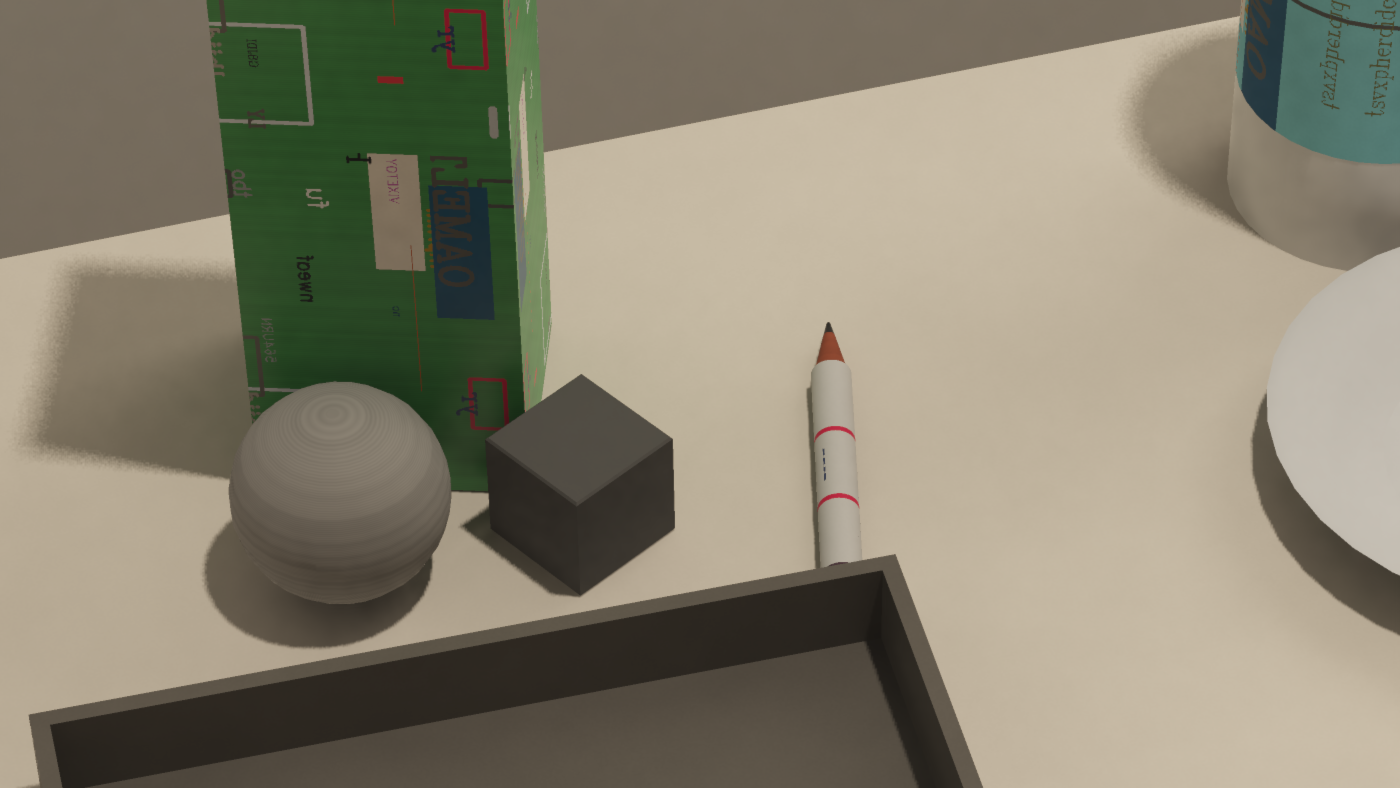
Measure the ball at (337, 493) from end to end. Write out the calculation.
Physical span ≈ 5.6 cm
Opposite edges: (241, 542), (439, 443)
Span in pixels = √((439 − 241)² + (542 − 443)²) = 221 px
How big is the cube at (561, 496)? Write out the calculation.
Physical span ≈ 5.2 cm
Opposite edges: (504, 538), (657, 428)
Span in pixels = √((657 − 504)² + (538 − 428)²) = 188 px
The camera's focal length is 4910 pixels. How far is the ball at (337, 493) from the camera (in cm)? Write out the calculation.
Depth = focal length × physical span / span in pixels = 4910 × 5.6 / 221 = 124.4 cm
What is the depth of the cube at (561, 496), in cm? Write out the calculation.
Depth = focal length × physical span / span in pixels = 4910 × 5.2 / 188 = 135.8 cm
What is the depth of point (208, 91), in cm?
165.9
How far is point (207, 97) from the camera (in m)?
1.661
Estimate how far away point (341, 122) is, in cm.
120.6
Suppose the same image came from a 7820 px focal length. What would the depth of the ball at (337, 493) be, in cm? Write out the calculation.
Depth = focal length × physical span / span in pixels = 7820 × 5.6 / 221 = 198.2 cm
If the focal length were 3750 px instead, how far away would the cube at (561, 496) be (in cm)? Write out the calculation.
Depth = focal length × physical span / span in pixels = 3750 × 5.2 / 188 = 103.7 cm
